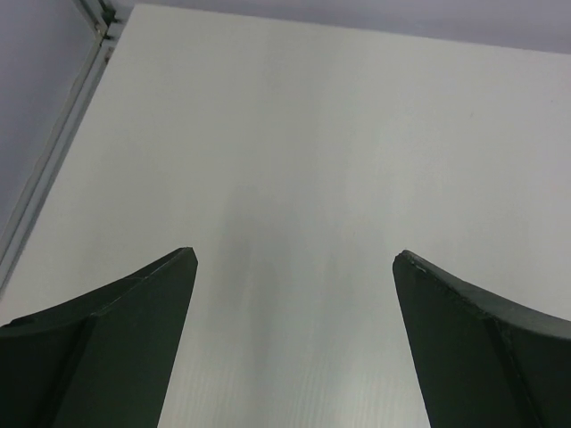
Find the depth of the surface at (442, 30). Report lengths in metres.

0.417 metres

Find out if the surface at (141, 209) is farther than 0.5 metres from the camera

no

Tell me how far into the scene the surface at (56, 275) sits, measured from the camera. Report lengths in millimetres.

329 millimetres

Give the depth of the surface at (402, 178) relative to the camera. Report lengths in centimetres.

35.4 centimetres

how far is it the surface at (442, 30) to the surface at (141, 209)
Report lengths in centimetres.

40.4 centimetres

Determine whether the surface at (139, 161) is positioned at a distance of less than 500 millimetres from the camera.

yes

